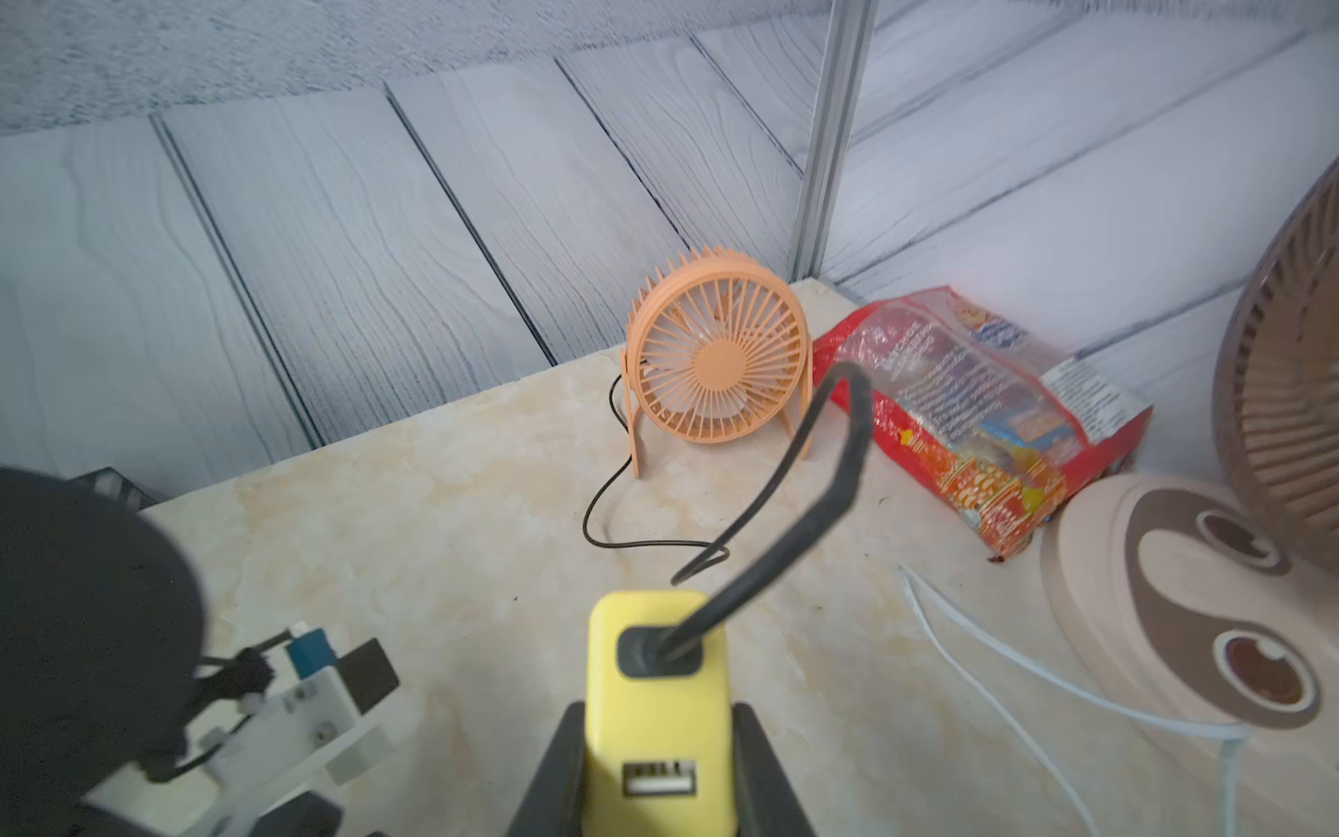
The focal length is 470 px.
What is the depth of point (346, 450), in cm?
38.3
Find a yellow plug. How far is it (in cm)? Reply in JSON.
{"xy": [655, 696], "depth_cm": 7.9}
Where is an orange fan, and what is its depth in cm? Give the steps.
Location: (717, 358)
Edges: (623, 367), (811, 346)
Span in pixels = √((811 - 623)² + (367 - 346)²) = 189 px
True span ≈ 12.9 cm
Distance from the camera = focal length · true span / span in pixels = 470 · 12.9 / 189 = 32.1 cm
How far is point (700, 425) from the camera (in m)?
0.346
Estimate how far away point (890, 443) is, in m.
0.352
